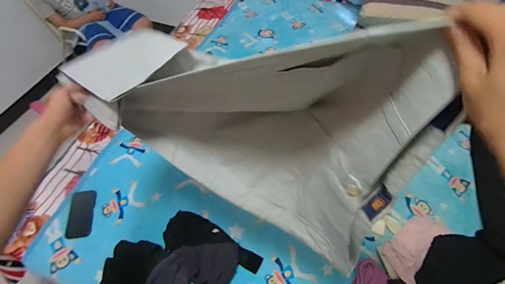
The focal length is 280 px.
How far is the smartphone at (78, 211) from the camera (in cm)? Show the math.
Edge pixels: (84, 191), (77, 238)
Real size across the view ≈ 17.4 cm
Size in pixels = √((84 − 77)² + (238 − 191)²) = 48 px
Depth = focal length × real size ÷ size in pixels = 280 × 17.4 ÷ 48 = 101.5 cm
